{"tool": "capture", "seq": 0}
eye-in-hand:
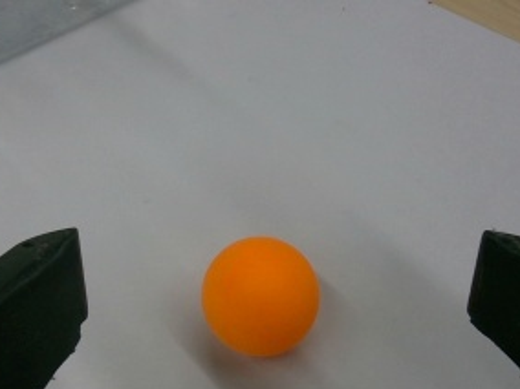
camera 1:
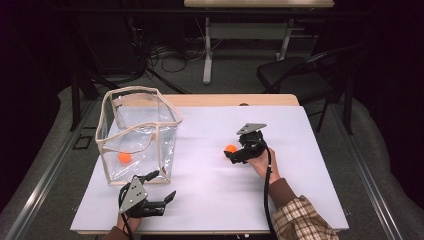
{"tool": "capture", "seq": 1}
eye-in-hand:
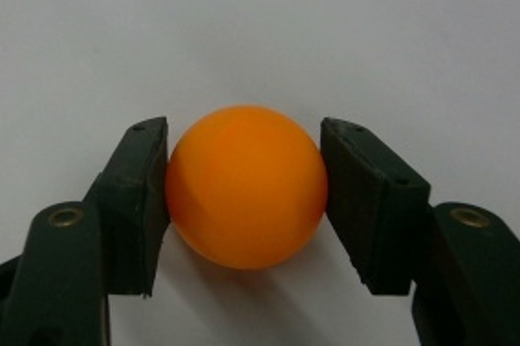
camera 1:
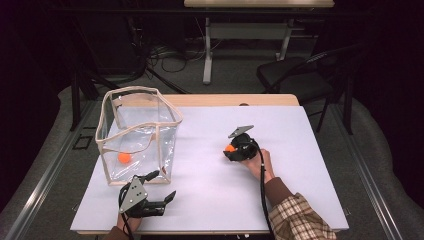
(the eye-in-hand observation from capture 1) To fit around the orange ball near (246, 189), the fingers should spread 1.3 inches.
